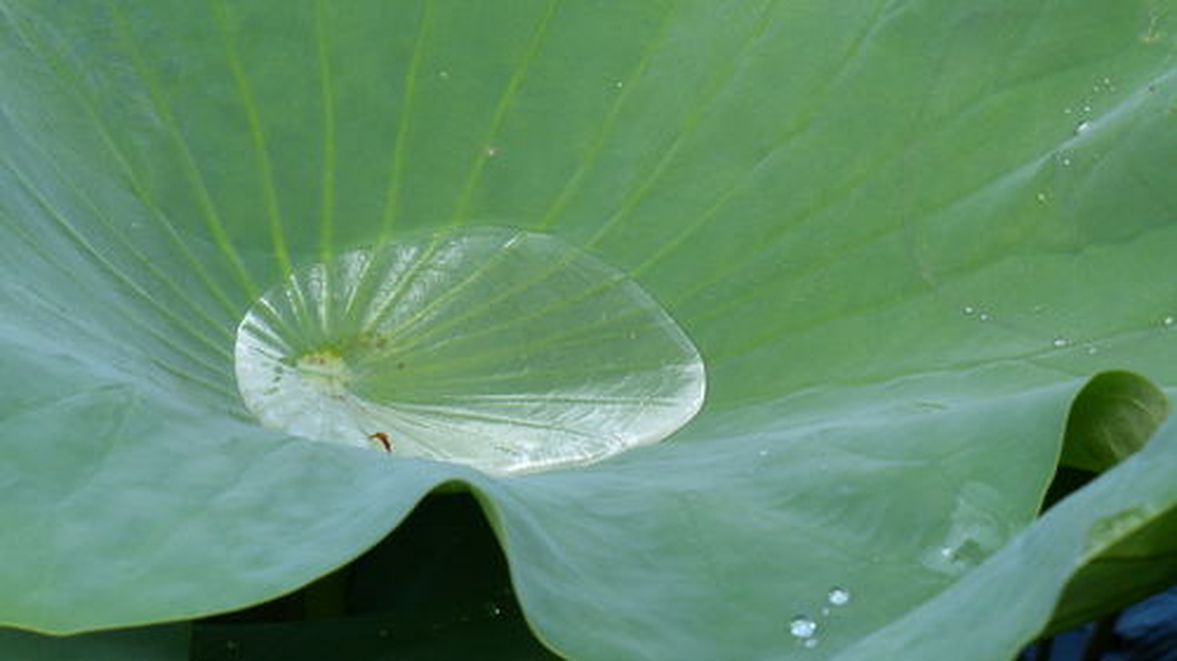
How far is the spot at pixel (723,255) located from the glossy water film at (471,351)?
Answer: around 2.2 in
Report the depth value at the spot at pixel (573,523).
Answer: around 17.6 in
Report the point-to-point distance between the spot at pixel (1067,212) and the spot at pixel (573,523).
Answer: around 5.3 in
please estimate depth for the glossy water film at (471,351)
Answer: around 21.2 in
